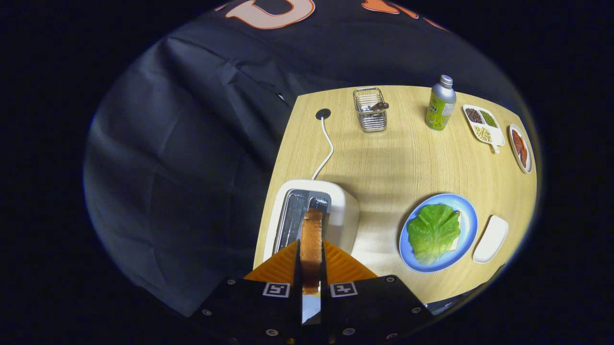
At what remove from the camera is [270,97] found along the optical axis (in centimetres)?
72.1

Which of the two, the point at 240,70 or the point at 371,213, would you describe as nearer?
the point at 371,213

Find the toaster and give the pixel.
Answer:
[336, 211]

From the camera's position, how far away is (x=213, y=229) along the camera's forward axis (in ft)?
1.923

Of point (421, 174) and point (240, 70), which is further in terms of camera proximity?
point (240, 70)

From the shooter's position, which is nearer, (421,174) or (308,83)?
(421,174)

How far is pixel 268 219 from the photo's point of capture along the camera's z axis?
0.470 meters

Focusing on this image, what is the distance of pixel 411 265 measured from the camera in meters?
0.236

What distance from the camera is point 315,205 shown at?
23.7 cm

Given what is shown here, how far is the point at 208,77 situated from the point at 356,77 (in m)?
0.686

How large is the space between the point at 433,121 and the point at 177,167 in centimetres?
87.1

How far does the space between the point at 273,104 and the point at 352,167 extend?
2.137 ft

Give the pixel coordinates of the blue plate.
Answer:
(467, 215)

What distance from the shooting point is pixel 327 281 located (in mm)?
76

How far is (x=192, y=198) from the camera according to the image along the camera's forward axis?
1.684ft

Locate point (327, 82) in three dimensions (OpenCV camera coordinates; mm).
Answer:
(83, -563, 659)

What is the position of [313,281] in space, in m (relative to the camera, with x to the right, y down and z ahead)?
(0.001, 0.087, 0.093)

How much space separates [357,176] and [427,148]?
0.694 feet

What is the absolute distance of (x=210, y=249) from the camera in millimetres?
545
